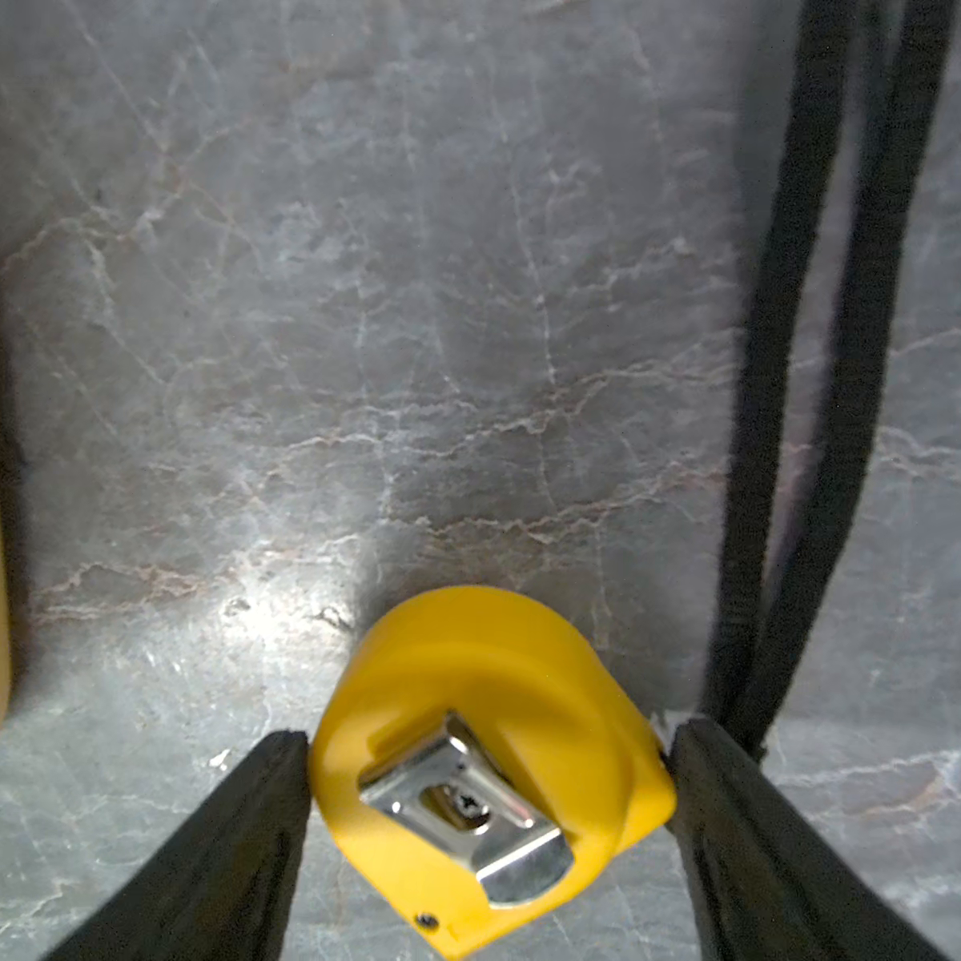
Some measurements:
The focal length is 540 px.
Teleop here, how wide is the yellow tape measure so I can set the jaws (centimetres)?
roughly 5.2 cm
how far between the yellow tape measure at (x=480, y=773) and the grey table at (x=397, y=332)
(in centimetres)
approx 6.7 cm
